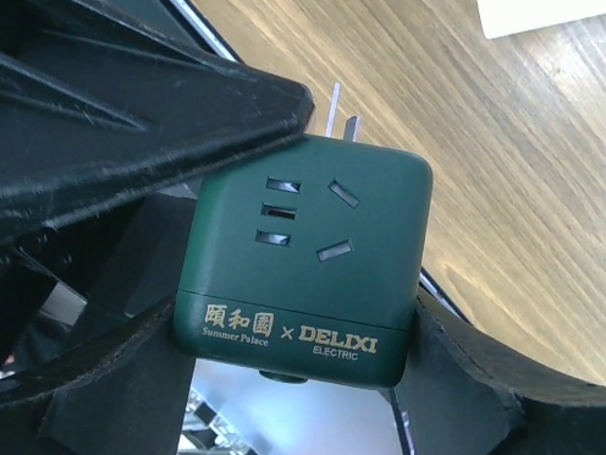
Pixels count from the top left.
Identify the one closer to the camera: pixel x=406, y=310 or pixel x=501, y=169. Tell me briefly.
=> Pixel x=406, y=310 is nearer the lens.
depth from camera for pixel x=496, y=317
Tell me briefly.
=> It's roughly 33.1 cm from the lens.
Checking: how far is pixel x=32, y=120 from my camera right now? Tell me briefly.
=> It's roughly 11.0 cm from the lens.
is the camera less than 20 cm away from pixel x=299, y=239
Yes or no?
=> Yes.
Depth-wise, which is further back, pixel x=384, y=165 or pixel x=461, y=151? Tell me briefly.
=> Pixel x=461, y=151 lies farther out.
